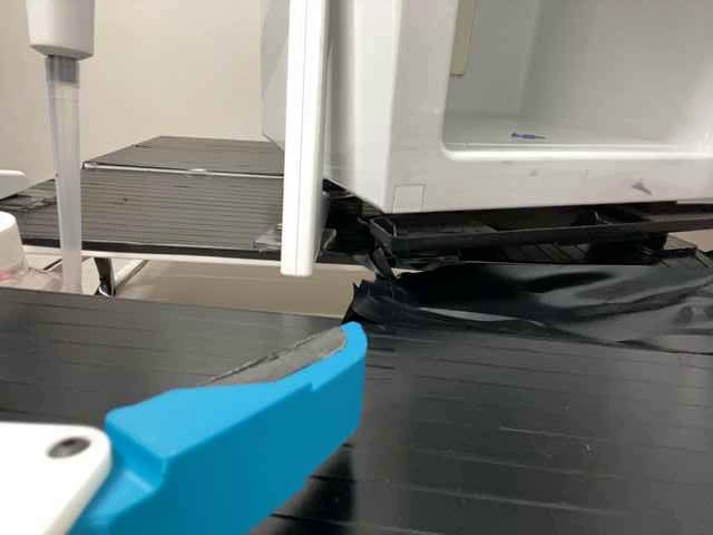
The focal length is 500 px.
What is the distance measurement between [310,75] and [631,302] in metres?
0.252

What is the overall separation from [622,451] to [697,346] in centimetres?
12.7

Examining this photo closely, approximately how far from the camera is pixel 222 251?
1.164 ft

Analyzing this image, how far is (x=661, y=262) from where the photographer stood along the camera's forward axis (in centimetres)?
38.4

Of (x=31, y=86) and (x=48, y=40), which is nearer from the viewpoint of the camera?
(x=48, y=40)

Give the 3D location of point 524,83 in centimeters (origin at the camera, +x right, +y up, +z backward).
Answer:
(19.3, 21.0, -57.8)

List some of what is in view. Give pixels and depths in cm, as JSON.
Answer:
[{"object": "bench", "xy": [524, 436], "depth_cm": 19.5}]

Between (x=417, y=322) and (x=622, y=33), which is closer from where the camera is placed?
(x=417, y=322)

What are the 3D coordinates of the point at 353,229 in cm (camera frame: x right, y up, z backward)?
(-0.2, 2.8, -38.4)

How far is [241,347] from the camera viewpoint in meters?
0.236

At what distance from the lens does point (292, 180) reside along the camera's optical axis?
0.993 feet

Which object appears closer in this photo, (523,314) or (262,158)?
(523,314)

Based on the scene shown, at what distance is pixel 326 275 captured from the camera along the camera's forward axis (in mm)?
356

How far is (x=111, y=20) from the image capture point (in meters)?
0.869

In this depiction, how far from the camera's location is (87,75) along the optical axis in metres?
0.901

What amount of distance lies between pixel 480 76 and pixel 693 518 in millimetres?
512

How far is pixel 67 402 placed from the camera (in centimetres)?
19.1

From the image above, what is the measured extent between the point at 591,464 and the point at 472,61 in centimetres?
49.5
